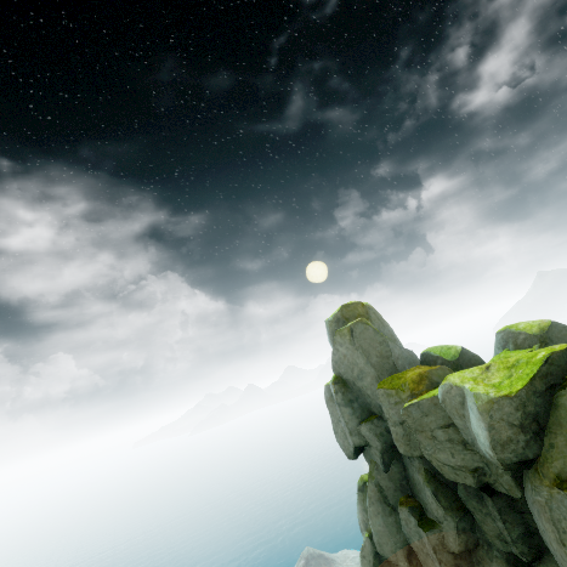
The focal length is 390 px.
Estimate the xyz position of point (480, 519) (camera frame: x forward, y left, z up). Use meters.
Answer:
(11.10, -6.02, -7.24)

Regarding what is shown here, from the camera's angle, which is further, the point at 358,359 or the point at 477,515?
the point at 358,359

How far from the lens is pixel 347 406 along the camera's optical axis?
15.5m

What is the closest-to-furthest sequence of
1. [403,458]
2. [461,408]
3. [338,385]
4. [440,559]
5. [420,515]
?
[461,408], [440,559], [420,515], [403,458], [338,385]

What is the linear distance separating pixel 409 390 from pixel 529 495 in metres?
4.61

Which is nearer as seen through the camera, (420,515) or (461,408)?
(461,408)

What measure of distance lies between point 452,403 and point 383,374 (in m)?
4.90

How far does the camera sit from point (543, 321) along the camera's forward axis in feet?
38.2

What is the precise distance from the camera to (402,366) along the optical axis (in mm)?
15150

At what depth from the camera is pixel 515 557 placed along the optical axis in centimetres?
1106

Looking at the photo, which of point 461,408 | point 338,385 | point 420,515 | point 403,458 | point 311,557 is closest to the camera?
point 461,408

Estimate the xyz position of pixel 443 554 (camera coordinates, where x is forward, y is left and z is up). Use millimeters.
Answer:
(12123, -5334, -9031)

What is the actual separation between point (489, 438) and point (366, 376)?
6.88 metres

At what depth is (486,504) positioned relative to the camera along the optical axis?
425 inches

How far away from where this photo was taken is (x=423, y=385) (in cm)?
1226

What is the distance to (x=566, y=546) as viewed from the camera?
7.19 m

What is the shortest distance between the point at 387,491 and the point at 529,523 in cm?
578

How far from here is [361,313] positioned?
16.8 meters

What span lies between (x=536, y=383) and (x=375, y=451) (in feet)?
25.9

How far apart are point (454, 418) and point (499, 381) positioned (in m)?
1.62

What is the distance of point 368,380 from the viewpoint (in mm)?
14973

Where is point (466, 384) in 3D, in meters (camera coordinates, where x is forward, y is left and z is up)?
(9.47, -4.72, -2.64)

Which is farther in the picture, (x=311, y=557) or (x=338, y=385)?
(x=311, y=557)
